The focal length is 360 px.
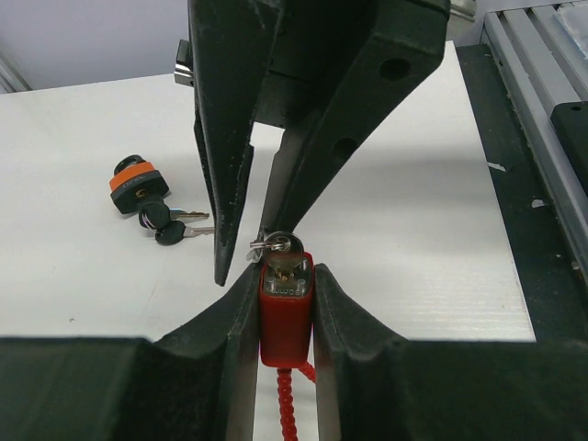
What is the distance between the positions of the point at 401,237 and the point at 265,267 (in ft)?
0.469

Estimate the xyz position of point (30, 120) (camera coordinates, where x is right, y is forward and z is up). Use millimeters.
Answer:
(-365, 486, 144)

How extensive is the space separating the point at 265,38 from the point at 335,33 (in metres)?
0.025

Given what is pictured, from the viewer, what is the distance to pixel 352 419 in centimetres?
6.2

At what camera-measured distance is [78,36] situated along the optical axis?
0.534 meters

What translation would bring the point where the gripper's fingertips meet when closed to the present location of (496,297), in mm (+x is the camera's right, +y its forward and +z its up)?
(120, 57, -23)

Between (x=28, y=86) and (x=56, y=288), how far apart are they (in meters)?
0.522

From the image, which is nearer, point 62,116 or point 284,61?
point 284,61

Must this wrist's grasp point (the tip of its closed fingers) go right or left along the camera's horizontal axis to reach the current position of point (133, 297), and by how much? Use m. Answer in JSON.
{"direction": "left", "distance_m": 0.113}

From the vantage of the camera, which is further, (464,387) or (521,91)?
(521,91)

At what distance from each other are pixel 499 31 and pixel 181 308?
0.444 metres

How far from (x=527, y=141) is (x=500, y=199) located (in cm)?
7.7

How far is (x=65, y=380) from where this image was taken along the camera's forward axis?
32 millimetres

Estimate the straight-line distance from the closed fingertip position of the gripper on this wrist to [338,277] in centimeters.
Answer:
9.3

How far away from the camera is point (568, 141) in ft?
0.861

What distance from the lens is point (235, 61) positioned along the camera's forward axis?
0.092 metres

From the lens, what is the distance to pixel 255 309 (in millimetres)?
110

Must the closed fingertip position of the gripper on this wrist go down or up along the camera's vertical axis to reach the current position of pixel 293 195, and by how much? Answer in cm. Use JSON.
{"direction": "up", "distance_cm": 2.9}

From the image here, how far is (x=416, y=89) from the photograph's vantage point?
35.9cm

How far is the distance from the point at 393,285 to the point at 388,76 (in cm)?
15.4

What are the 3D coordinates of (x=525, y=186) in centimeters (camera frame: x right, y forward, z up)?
(17.7, 27.5, 3.0)

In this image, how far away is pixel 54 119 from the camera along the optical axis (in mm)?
475

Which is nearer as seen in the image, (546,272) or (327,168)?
(327,168)

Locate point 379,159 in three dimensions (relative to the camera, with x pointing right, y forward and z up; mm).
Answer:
(71, 302, 56)

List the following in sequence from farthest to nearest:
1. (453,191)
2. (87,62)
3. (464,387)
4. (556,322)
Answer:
(87,62), (453,191), (556,322), (464,387)

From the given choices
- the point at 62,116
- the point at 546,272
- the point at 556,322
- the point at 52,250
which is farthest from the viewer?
the point at 62,116

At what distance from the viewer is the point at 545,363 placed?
33 millimetres
